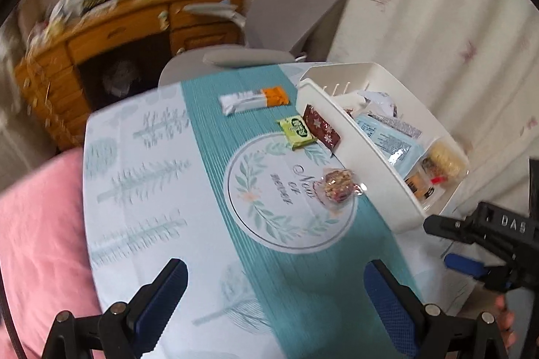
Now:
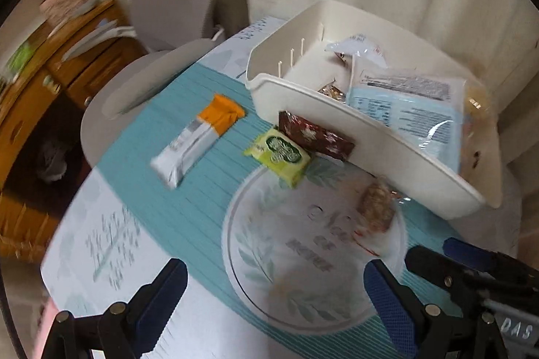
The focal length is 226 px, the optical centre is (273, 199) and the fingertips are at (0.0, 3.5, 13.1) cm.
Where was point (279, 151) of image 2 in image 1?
[296, 127]
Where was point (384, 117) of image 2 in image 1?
[368, 135]
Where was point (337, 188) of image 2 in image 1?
[319, 165]
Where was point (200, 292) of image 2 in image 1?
[201, 171]
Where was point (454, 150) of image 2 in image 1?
[406, 165]
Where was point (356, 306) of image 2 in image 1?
[293, 238]
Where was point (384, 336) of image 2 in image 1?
[301, 273]
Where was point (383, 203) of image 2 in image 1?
[344, 180]
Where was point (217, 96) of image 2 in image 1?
[278, 87]
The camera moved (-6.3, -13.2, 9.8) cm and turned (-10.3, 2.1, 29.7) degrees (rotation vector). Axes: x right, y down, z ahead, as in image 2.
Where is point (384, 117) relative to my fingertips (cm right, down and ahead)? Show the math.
In image 1: (368, 135)
Lens distortion: too large to triangulate
Estimated depth ≈ 20.8 cm
Right of the camera ≈ 11.8 cm
Down from the camera ≈ -8.8 cm
From the fingertips = (right, down, depth) - fingertips = (11.8, -8.8, 20.8) - (0.0, 3.5, 13.1) = (11.8, -12.3, 7.7) cm
Would the fingertips close on that exact spot? no
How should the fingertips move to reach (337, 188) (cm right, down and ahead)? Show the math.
In image 1: (319, 165)
Lens distortion: small
Without the rotation = (319, 165) rotated by (10.3, -2.1, -29.7) degrees = (278, 106)
Disparity in y = 106 - 188 = -82 px
Pixels from centre = 106 - 199 = -93 px
Depth = (focal length × move down - pixels from centre × move ahead) / disparity = (226 × (-13.2) - (-93) × 9.8) / (-82) = (-2983.2 - (-911.4)) / (-82) = -2071.8 / (-82) = 25.3 cm
Right of the camera ≈ 7.3 cm
Down from the camera ≈ -1.3 cm
From the fingertips = (right, down, depth) - fingertips = (7.3, -1.3, 25.3) - (0.0, 3.5, 13.1) = (7.3, -4.8, 12.2) cm
Would the fingertips close on that exact spot? no
